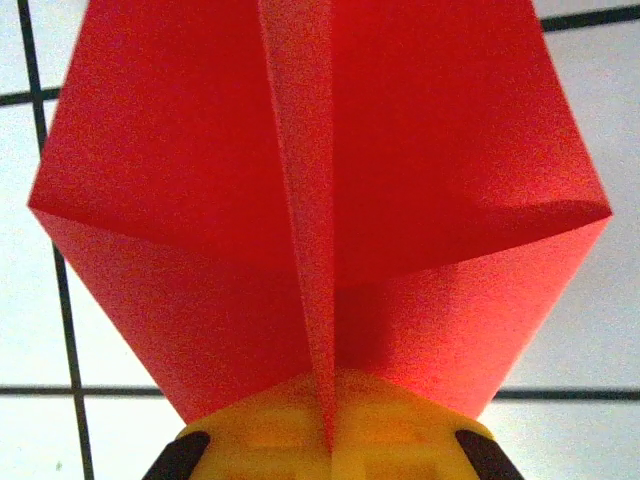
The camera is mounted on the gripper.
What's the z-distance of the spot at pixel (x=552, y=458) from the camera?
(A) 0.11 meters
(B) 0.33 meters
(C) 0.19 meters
A
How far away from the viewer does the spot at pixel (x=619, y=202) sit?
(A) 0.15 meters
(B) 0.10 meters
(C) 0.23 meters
B
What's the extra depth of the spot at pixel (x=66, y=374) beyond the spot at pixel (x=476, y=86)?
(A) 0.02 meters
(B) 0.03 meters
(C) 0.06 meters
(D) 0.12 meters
C
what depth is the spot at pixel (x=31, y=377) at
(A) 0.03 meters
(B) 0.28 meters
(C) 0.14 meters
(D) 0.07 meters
C
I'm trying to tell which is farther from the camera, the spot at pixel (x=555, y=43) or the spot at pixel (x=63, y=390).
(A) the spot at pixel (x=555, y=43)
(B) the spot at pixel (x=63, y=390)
B
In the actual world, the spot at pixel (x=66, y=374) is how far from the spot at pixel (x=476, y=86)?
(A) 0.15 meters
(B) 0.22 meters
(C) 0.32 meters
A
